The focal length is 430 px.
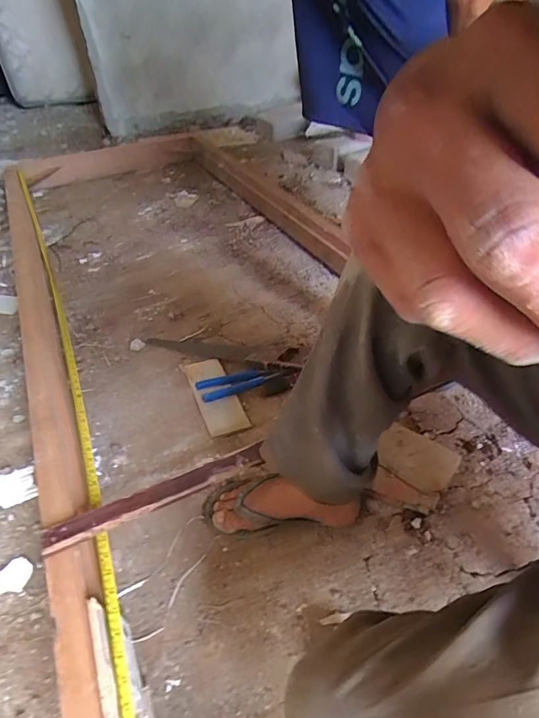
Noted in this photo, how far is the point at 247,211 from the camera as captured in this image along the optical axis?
1.693m

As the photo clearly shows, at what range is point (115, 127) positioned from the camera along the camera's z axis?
2.273 m

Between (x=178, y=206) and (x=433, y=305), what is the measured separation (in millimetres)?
1710

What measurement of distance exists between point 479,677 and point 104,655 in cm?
38.4

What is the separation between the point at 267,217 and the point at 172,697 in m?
1.467

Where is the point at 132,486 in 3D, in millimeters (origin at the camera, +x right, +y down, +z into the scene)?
(-243, 226, 766)

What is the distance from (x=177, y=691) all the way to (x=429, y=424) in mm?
613

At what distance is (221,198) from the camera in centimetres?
177.1

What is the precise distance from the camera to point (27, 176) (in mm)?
1760

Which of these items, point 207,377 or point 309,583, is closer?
point 309,583

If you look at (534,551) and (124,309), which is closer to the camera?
(534,551)

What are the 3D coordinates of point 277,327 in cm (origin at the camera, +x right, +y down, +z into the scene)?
(2.0, -8.3, 112.0)

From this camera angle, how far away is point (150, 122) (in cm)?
241.1

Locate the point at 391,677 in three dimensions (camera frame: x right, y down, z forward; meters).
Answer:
(0.092, 0.239, 0.325)

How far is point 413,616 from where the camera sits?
1.276ft

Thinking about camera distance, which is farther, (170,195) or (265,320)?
(170,195)

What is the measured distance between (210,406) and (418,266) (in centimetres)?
81.4

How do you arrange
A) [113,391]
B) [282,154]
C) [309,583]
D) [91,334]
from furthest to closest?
[282,154] → [91,334] → [113,391] → [309,583]

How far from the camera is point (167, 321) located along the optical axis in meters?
1.142

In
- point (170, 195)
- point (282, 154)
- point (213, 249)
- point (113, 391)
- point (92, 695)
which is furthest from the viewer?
point (282, 154)

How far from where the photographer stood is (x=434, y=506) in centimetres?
72.4

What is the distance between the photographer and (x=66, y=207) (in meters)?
1.684

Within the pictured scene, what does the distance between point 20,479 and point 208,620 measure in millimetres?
430
